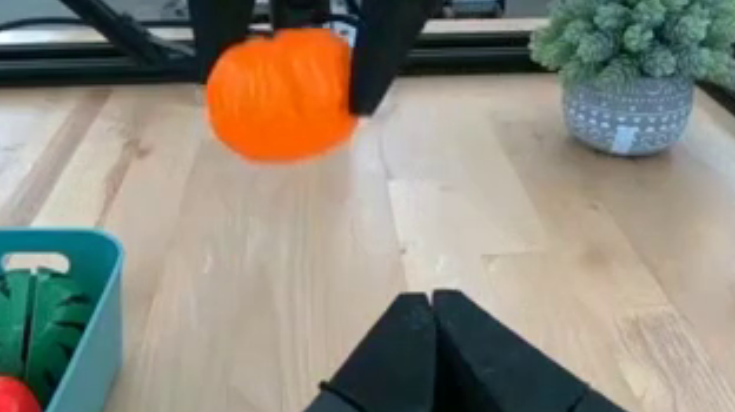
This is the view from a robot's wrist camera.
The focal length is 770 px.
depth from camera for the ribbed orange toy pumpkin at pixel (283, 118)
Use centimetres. Approximately 22.9 centimetres
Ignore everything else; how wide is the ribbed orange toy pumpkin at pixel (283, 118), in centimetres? Approximately 4.4 centimetres
